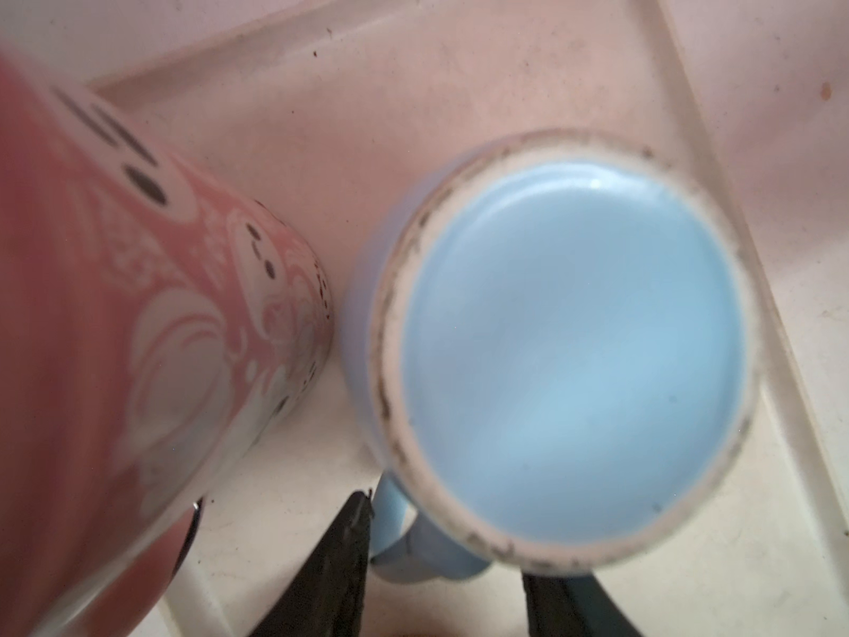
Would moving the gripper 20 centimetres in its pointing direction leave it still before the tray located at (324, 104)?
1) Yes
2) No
2
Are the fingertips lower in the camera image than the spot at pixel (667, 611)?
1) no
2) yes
1
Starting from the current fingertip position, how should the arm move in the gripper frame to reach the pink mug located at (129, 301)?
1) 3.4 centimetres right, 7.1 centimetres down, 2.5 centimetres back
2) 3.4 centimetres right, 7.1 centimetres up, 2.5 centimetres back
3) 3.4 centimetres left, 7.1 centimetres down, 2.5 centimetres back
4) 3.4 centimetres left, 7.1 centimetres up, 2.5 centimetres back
4
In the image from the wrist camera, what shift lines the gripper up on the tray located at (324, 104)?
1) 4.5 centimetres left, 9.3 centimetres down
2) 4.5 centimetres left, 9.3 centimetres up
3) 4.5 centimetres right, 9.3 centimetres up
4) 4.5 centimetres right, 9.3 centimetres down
2
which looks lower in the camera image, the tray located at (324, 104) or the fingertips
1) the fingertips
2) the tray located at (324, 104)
1
